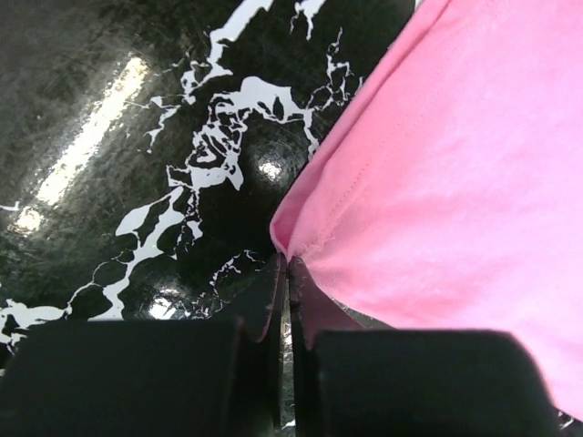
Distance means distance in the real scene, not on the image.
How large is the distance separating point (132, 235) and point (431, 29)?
5.52 inches

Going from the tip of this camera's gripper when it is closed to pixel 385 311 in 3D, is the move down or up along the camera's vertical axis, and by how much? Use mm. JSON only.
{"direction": "down", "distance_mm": 24}

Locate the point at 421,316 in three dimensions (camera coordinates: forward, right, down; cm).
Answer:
(17.4, 6.3, 4.6)

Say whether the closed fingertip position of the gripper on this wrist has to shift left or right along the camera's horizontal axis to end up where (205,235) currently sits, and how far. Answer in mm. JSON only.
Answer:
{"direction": "left", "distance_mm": 33}

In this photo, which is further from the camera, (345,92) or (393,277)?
(393,277)

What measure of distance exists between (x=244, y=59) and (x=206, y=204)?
55mm

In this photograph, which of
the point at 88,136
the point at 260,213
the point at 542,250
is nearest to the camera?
the point at 88,136

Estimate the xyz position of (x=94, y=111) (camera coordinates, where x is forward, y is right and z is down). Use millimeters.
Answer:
(120, -67, -38)

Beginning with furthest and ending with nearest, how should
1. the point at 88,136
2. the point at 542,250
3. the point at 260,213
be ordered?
1. the point at 542,250
2. the point at 260,213
3. the point at 88,136

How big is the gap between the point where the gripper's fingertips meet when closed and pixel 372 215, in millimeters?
42

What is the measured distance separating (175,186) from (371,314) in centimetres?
10.5

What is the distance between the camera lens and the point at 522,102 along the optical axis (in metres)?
0.157

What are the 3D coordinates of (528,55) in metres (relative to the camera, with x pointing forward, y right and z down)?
(0.151, 0.101, -0.071)

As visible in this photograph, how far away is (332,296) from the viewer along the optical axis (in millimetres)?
100

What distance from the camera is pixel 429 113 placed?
0.480 ft

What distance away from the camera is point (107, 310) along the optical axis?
14.1 cm

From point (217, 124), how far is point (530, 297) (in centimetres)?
18.5

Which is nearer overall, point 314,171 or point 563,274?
point 314,171

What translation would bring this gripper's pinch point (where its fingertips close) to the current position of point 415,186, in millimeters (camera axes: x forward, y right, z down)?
(4, 55, -35)

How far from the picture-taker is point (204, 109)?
12.8 cm

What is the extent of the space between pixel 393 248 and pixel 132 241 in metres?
0.109

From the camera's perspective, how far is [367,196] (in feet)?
0.489

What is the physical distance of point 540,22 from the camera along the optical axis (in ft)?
0.485

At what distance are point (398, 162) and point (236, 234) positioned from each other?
74 millimetres

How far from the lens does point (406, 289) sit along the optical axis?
16.7cm

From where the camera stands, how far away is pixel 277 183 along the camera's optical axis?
0.142 meters

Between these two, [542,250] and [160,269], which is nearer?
[160,269]
